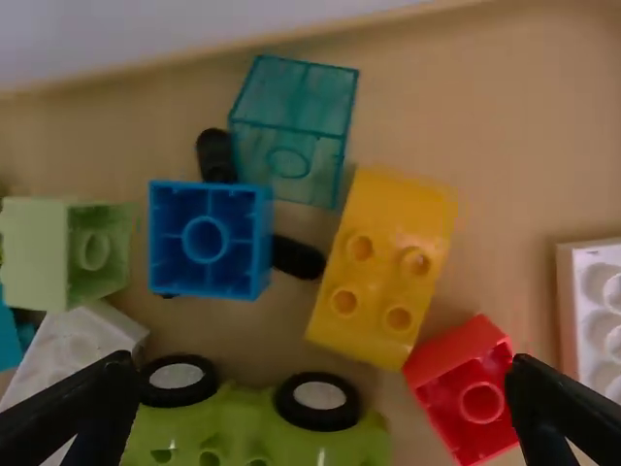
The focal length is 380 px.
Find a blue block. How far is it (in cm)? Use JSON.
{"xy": [211, 240], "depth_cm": 11.2}
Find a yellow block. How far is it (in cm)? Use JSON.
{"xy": [385, 267], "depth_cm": 11.0}
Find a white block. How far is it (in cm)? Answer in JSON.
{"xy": [594, 311], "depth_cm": 11.6}
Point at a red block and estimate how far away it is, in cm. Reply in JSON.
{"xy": [465, 389], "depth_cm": 11.0}
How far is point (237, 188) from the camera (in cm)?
10.3
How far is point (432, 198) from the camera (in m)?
0.113
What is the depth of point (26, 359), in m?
0.133
